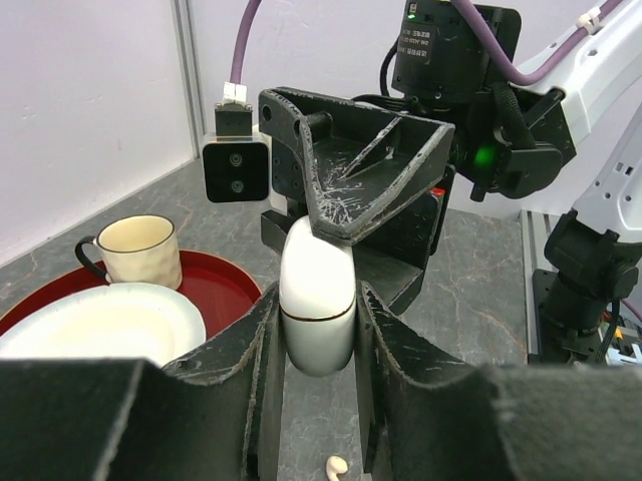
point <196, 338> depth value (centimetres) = 40
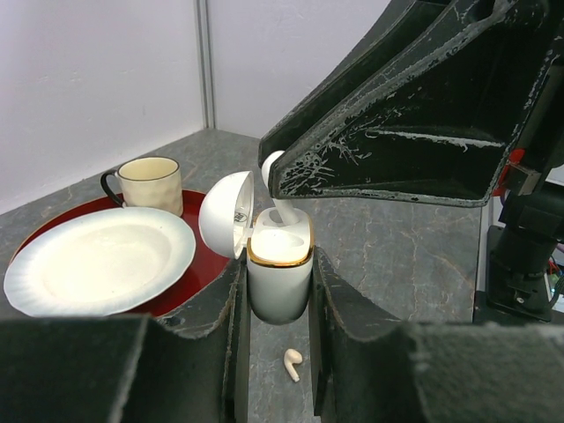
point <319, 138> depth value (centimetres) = 11
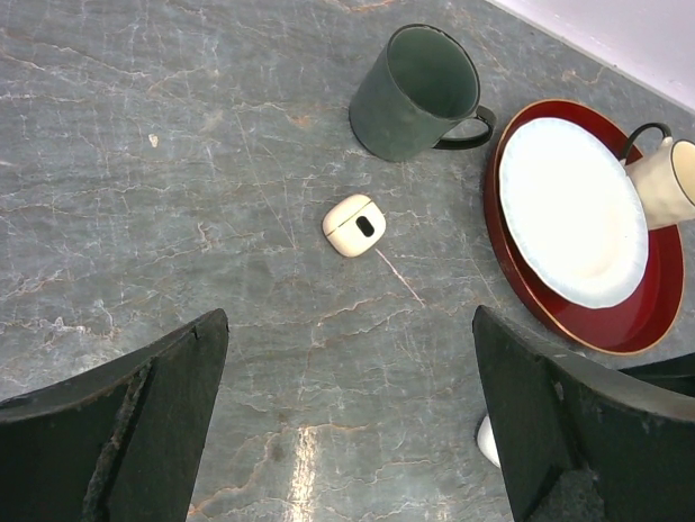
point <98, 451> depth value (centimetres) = 7
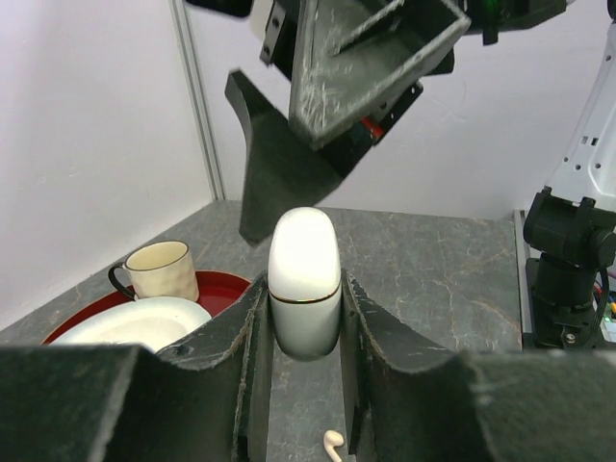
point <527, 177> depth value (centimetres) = 72
